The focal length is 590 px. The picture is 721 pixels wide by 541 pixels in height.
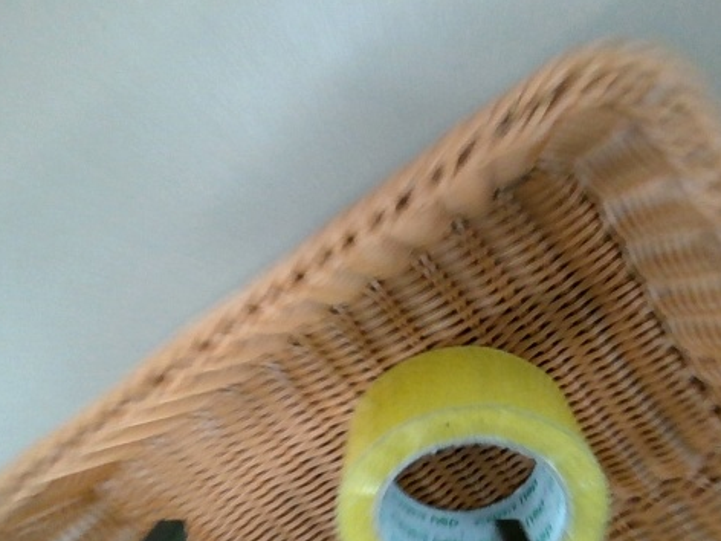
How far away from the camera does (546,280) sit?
0.255 m

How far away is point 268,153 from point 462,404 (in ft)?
0.420

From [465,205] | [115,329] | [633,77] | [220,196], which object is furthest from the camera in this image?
[115,329]

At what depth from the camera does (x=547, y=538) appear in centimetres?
24.6

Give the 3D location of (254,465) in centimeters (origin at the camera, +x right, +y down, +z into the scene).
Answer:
(-5.3, 9.7, 28.8)

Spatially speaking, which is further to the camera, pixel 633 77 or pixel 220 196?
pixel 220 196

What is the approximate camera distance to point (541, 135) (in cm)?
19.1

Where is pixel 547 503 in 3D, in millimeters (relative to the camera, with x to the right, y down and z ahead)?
(84, 104, 254)

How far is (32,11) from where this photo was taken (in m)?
0.237

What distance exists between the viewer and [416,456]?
22.6 cm

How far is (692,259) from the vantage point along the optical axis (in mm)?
218

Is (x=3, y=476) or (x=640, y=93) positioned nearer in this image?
(x=640, y=93)

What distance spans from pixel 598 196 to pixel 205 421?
20.3 centimetres

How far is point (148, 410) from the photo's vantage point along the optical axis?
8.81 inches

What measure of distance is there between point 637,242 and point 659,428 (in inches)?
3.83

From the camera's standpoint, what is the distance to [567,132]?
0.676ft

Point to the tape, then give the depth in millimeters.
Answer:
[465, 385], 234 millimeters

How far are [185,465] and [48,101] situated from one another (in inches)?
6.87
